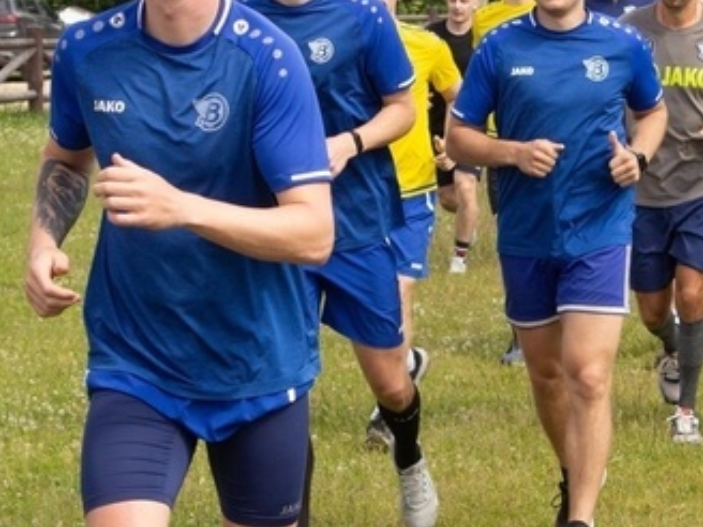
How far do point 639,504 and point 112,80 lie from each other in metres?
4.74

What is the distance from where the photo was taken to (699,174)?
11363 millimetres

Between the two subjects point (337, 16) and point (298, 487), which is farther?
point (337, 16)

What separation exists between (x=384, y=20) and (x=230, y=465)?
323 cm

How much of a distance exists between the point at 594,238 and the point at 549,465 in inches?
78.6

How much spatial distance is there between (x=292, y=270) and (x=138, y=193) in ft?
2.67

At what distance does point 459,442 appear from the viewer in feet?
36.6

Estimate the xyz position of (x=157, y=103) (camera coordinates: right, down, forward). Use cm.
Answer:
(-44, -36, 537)

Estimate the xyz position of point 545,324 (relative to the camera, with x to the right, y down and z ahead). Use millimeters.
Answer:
(726, 229, 8890)

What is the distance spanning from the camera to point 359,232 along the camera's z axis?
340 inches

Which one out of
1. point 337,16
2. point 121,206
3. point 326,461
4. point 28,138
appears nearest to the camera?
point 121,206

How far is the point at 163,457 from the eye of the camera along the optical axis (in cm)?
540

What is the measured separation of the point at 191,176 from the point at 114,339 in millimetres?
440

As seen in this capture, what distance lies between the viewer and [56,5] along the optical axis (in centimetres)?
6481

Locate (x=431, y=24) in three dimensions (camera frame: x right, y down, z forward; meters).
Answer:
(0.59, -1.76, 17.48)

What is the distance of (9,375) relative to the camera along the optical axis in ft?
43.4

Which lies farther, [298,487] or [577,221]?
[577,221]

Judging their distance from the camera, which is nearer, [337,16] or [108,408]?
[108,408]

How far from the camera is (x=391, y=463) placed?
1066 centimetres

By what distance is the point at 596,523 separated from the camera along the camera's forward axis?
9212 mm

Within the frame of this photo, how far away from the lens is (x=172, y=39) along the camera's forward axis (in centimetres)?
537

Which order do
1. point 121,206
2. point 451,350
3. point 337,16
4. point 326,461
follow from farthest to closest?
point 451,350 → point 326,461 → point 337,16 → point 121,206

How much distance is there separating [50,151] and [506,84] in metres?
3.43
